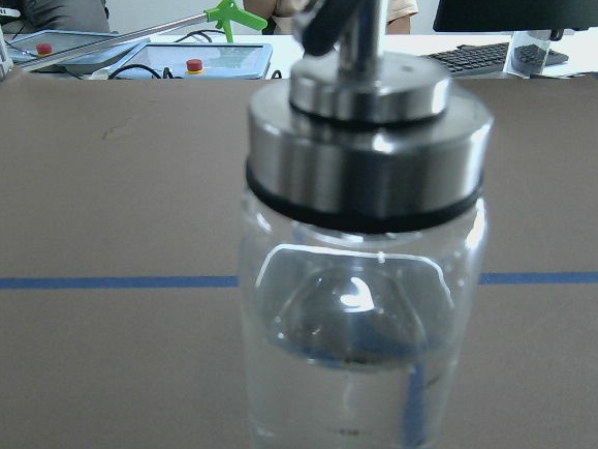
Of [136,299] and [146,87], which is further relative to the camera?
[146,87]

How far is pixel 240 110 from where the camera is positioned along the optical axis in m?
0.540

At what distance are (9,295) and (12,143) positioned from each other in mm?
237

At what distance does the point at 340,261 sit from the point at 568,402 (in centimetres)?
18.7

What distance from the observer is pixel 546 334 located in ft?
0.884

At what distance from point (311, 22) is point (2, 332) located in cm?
26.2

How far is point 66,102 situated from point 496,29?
2.038 ft

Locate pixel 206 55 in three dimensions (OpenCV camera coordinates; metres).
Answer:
(-0.190, -0.345, 0.967)

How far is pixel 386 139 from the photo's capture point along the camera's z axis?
0.088m

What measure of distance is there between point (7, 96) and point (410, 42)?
925 millimetres

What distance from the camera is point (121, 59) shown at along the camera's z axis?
951 millimetres

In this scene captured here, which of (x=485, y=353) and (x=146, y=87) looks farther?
(x=146, y=87)

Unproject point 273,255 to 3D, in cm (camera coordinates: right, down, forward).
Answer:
(-0.6, 0.7, 11.6)

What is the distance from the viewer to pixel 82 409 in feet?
0.740

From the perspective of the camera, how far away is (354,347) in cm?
12.4

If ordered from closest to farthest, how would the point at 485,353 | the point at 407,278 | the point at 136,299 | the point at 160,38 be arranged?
the point at 407,278 < the point at 485,353 < the point at 136,299 < the point at 160,38

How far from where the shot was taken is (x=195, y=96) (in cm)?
57.2

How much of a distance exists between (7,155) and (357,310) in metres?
0.440

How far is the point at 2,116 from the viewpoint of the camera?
51.8 cm

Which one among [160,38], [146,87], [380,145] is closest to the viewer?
[380,145]

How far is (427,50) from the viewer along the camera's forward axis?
1.119 metres

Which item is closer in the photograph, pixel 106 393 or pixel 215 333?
pixel 106 393

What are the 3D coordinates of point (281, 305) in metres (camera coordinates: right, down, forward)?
(-0.004, 0.021, 0.121)
